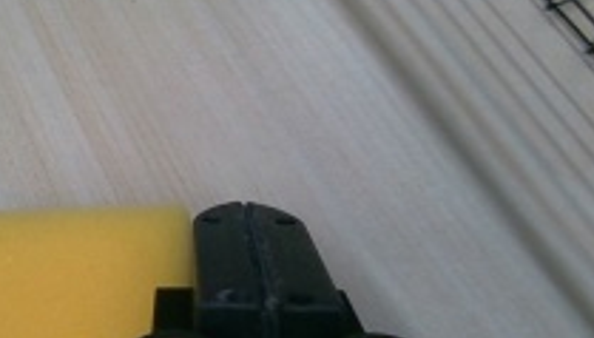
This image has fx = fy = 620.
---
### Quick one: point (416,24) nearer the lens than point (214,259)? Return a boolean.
false

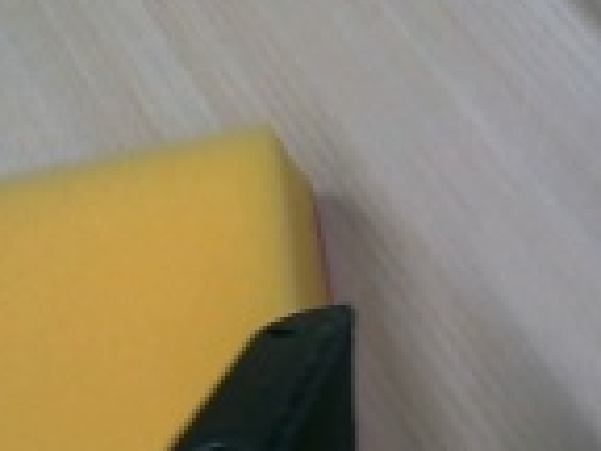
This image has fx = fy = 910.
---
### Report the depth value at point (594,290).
14.6 centimeters

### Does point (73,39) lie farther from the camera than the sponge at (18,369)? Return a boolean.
true

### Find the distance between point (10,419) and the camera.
13.7 centimeters

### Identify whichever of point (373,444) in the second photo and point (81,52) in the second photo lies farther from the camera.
point (81,52) in the second photo

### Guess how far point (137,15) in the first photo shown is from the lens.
14.8 centimeters

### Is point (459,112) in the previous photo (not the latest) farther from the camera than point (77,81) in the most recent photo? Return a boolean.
false

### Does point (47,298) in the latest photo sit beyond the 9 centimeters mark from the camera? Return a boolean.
true

